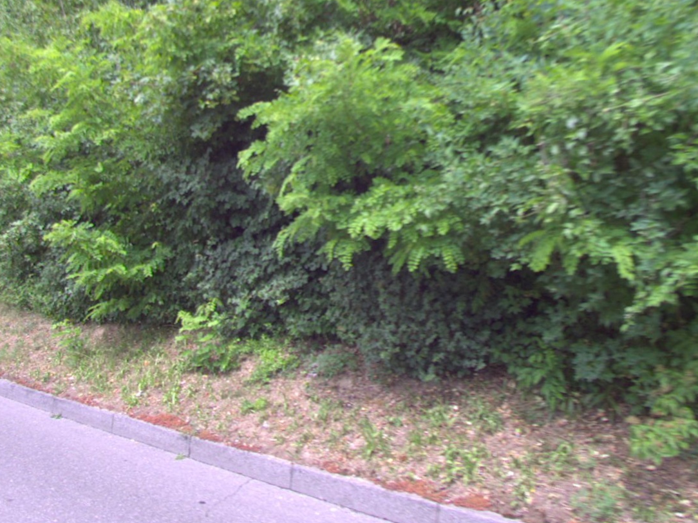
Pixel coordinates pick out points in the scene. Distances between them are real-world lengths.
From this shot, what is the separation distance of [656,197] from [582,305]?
849mm

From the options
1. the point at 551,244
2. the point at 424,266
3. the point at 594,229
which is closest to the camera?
the point at 594,229

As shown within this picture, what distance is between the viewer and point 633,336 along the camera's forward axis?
12.4 ft

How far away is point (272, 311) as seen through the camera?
18.2 ft

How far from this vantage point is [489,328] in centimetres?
433

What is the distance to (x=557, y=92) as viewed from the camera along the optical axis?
3.20 metres

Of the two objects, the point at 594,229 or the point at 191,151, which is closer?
the point at 594,229

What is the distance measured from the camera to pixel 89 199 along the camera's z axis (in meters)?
5.80

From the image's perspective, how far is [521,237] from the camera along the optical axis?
3509 mm

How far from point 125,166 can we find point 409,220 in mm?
3435

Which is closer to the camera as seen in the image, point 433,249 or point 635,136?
point 635,136

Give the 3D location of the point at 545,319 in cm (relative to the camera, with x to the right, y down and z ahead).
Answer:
(120, 35, 410)

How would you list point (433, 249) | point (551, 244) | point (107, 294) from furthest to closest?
point (107, 294) > point (433, 249) > point (551, 244)

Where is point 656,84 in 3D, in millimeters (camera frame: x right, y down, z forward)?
(1260, -714, 2767)

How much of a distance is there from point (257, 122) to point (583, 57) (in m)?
3.02

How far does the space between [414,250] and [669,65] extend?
162 centimetres

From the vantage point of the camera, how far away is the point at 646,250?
3060 millimetres

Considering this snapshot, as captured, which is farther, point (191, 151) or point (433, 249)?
point (191, 151)

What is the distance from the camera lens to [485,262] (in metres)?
3.77

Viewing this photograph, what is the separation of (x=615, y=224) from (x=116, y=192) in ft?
15.0

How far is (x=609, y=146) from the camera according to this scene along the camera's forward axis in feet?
9.35

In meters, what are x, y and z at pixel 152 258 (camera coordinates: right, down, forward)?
(-1.95, -0.03, 6.19)

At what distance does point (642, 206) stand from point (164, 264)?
425cm
